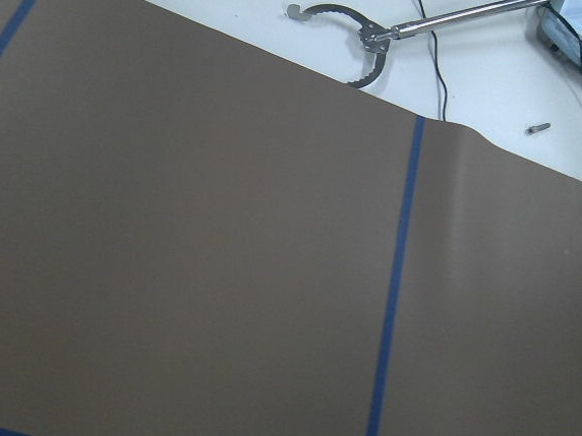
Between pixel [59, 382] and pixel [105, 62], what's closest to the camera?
pixel [59, 382]
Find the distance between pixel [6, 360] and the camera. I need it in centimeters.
33
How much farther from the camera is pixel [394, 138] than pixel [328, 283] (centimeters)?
8
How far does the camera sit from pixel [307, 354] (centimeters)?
40
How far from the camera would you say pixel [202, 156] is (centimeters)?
43
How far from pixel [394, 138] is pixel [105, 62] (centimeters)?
29
